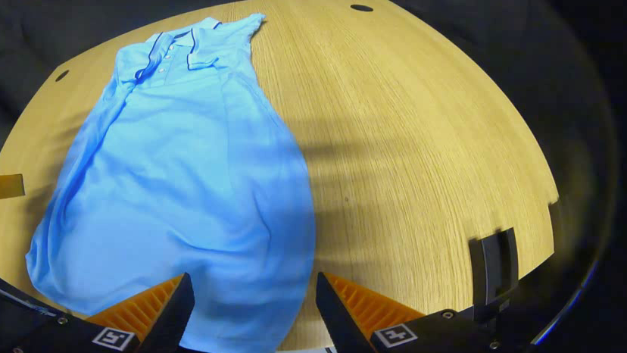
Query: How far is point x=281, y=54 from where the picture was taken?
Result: About 29.9 cm from the camera.
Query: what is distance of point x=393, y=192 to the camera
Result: Estimated at 20.3 cm.
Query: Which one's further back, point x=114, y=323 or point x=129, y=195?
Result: Looks like point x=129, y=195.
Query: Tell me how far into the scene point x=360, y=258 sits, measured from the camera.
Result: Maybe 17.5 cm.
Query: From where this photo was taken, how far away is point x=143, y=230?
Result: The depth is 16.2 cm.
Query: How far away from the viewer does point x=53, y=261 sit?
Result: The depth is 12.2 cm.
